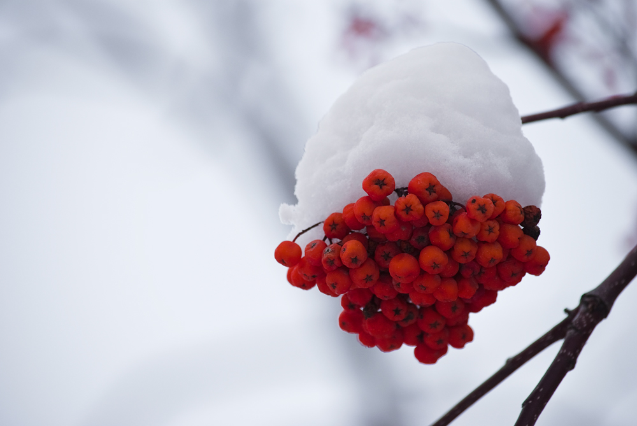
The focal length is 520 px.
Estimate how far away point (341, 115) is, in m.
0.172
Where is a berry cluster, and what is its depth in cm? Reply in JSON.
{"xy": [416, 262], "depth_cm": 14.7}
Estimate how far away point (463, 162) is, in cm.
15.1
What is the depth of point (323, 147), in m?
0.171
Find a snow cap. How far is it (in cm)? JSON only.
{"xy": [416, 136], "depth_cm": 15.1}
